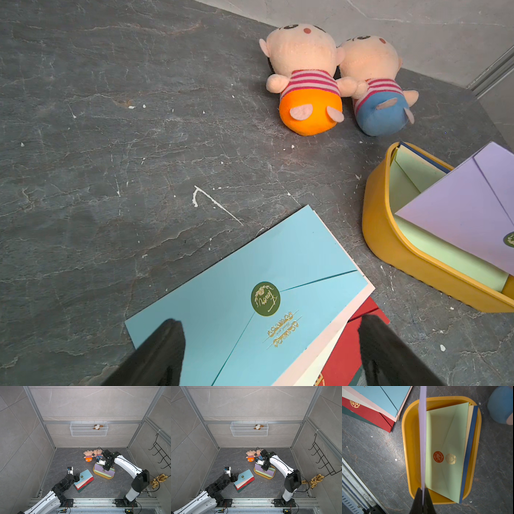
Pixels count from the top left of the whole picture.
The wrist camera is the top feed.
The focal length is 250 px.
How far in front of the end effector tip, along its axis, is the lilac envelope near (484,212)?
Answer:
154mm.
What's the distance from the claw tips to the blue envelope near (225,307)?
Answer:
152mm.
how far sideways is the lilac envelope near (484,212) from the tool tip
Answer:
Right by 218mm.
